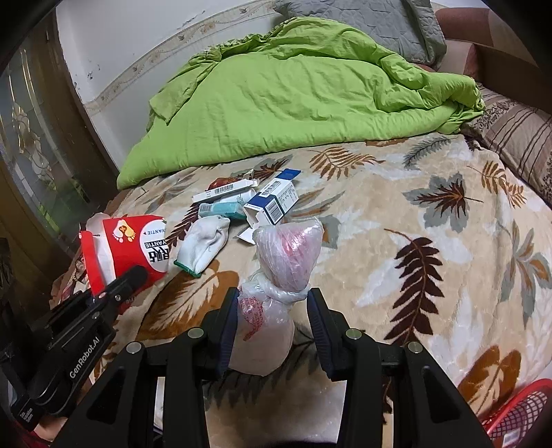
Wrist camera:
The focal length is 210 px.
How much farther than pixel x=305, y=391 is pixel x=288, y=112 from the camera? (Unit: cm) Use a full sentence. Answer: From the camera, pixel x=288, y=112 is more distant than pixel x=305, y=391 by 36 cm.
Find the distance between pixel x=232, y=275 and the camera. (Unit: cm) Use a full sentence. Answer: The picture puts pixel x=232, y=275 at a depth of 26 cm.
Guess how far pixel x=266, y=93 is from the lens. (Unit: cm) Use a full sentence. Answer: Pixel x=266, y=93 has a depth from the camera of 50 cm.
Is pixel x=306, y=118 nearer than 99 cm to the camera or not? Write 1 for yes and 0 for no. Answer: 1
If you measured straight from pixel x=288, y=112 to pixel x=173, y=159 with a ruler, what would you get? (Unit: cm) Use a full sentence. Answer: distance from pixel x=288, y=112 to pixel x=173, y=159 is roughly 36 cm
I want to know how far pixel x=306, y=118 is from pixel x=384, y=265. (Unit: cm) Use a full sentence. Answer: From pixel x=306, y=118 to pixel x=384, y=265 it is 45 cm.
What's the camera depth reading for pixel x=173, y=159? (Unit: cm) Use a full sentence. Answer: The camera sees pixel x=173, y=159 at a depth of 56 cm.
